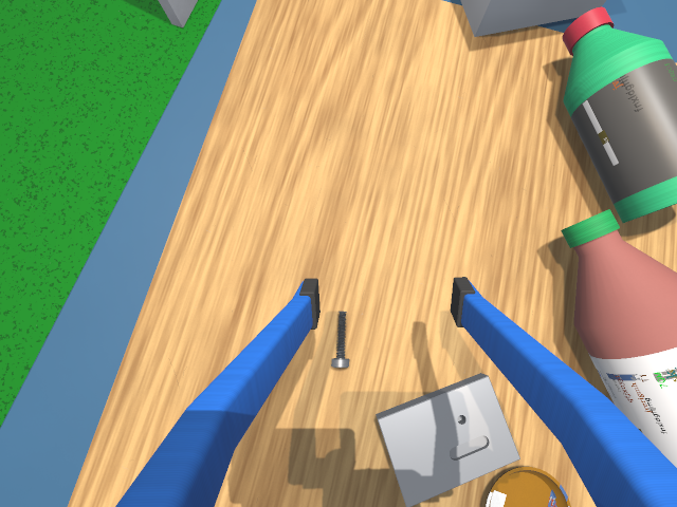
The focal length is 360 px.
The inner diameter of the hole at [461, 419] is 0.5 cm.
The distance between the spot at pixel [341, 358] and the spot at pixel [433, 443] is 7.5 cm.
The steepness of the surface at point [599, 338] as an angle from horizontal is 80 degrees.
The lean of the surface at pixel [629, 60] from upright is 65 degrees.
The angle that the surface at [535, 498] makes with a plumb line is 90 degrees.
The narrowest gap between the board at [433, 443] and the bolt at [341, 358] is 3.5 cm.
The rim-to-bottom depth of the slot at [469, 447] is 0.3 cm.
